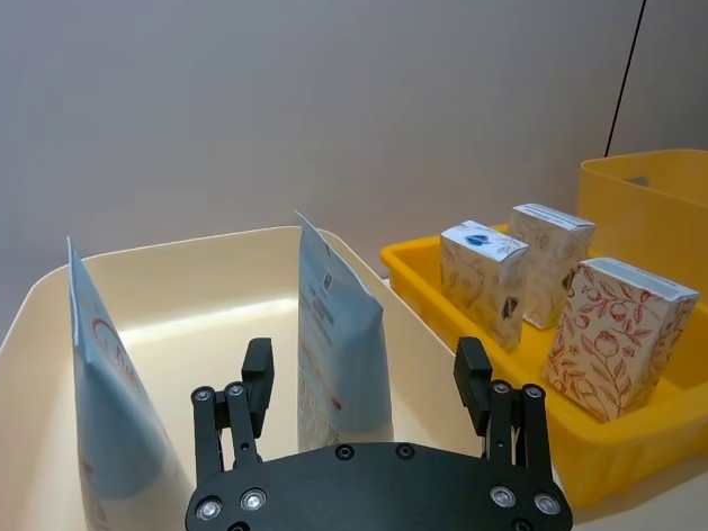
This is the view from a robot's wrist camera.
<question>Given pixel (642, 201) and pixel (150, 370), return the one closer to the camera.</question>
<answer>Pixel (150, 370)</answer>
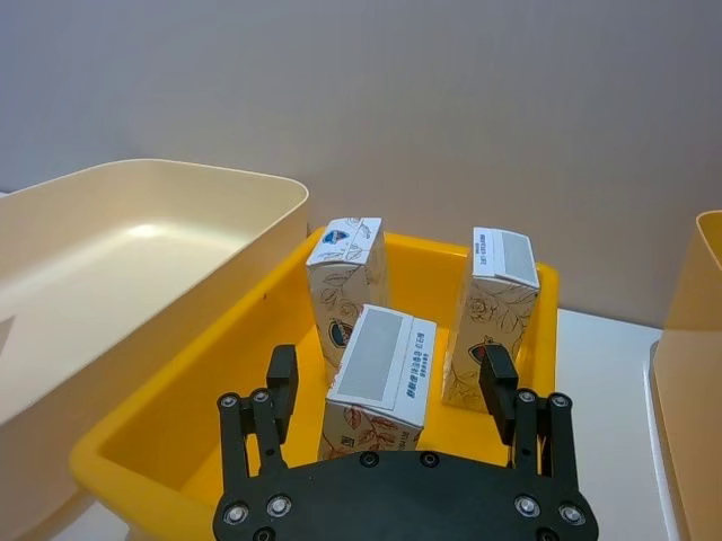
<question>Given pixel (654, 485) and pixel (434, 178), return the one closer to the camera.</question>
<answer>Pixel (654, 485)</answer>
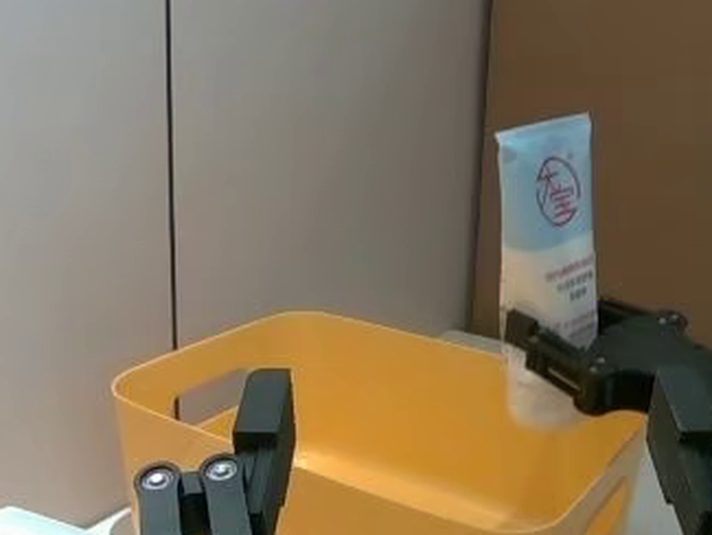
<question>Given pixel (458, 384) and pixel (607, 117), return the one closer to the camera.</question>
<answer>Pixel (458, 384)</answer>
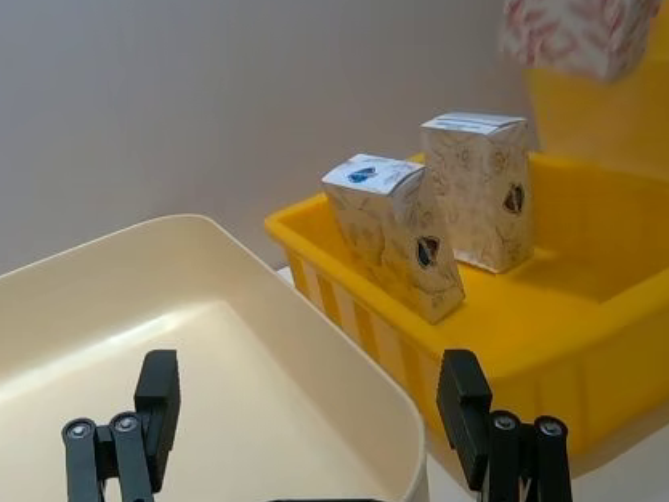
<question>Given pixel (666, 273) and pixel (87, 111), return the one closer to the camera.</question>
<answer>Pixel (666, 273)</answer>
